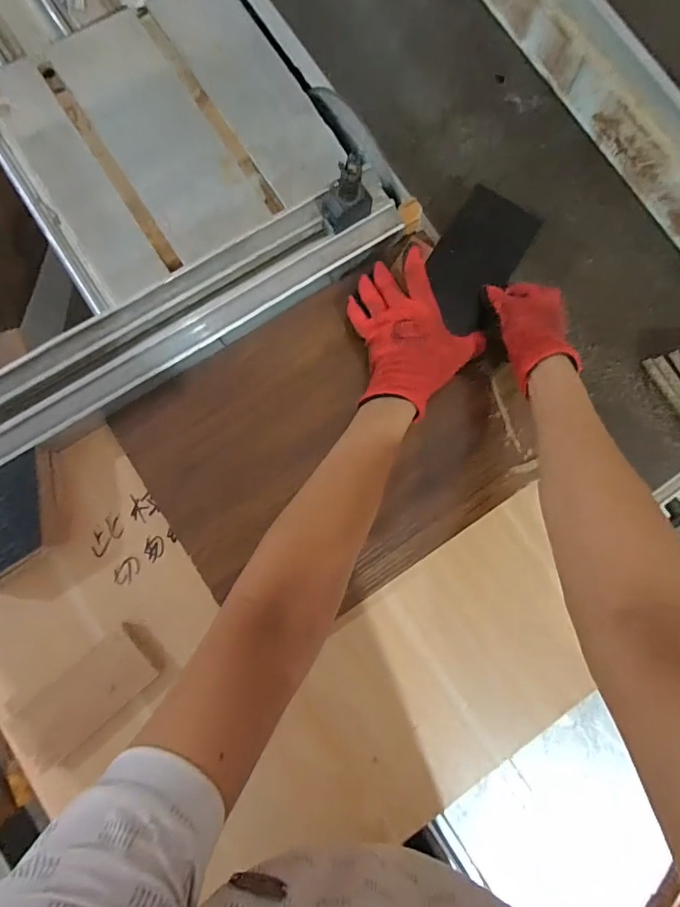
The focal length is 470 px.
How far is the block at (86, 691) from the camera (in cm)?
49.0
